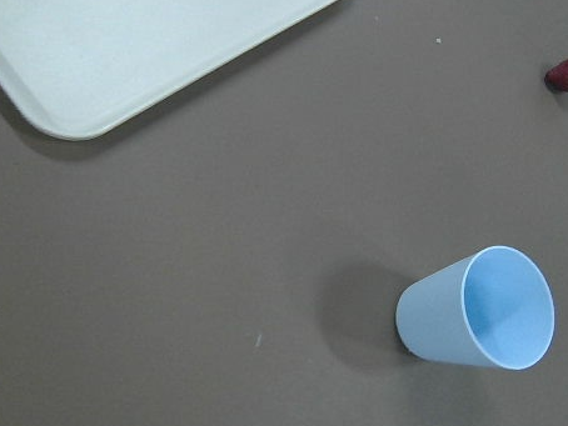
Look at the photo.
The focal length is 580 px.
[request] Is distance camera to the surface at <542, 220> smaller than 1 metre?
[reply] Yes.
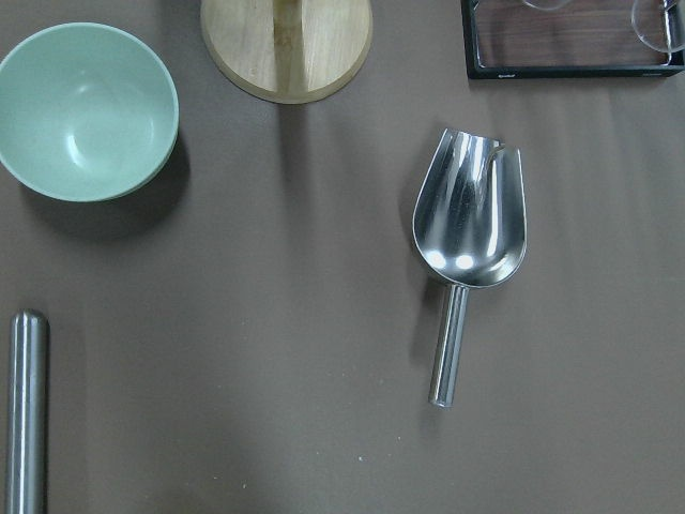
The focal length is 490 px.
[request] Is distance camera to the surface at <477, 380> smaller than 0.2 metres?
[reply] No.
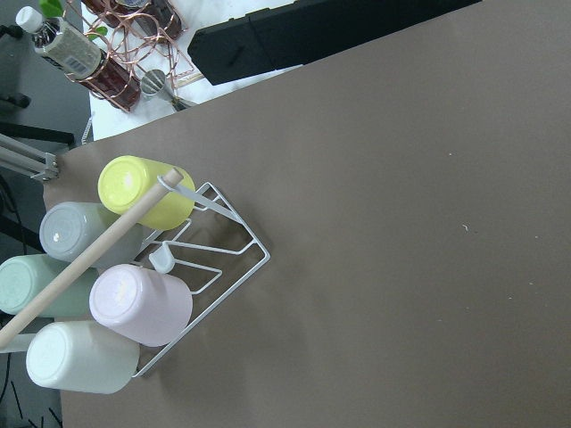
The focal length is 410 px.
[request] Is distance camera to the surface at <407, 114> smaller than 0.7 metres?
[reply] Yes.
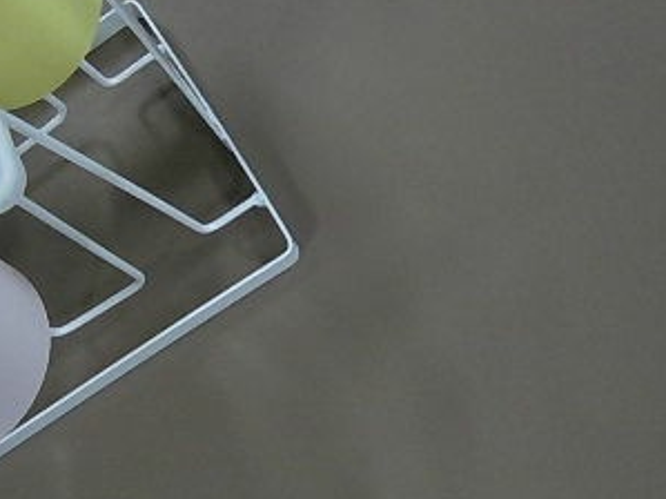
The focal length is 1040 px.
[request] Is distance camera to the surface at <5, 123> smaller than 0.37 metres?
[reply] Yes.
